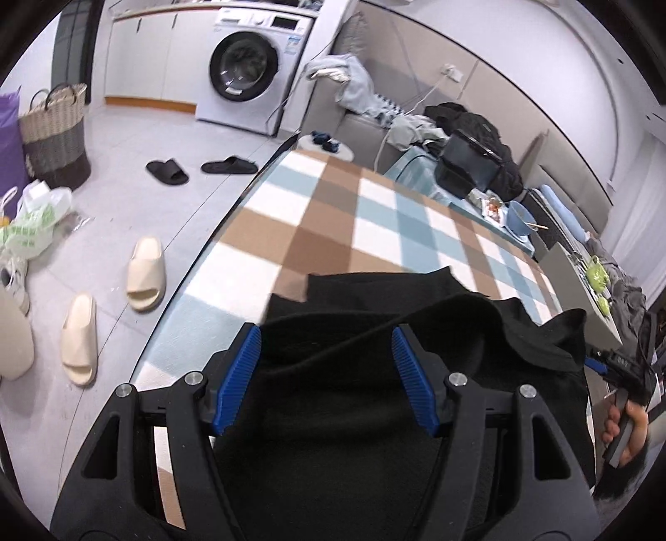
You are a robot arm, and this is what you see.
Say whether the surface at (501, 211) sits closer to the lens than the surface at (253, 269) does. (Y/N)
N.
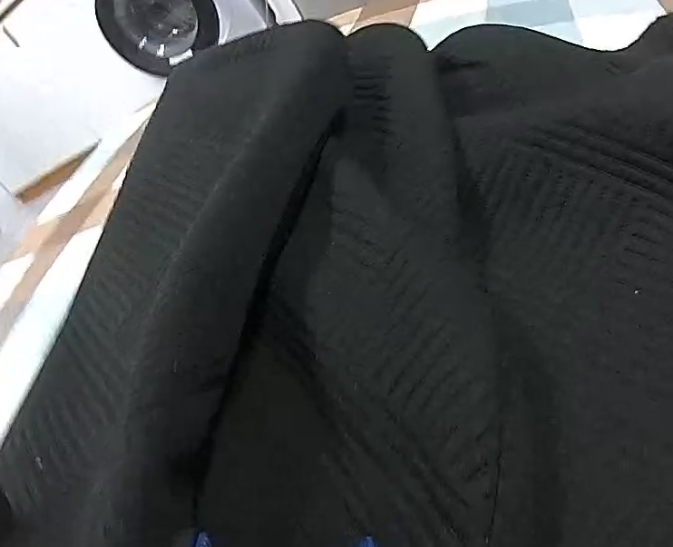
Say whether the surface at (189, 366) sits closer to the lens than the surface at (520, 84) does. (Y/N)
Y.
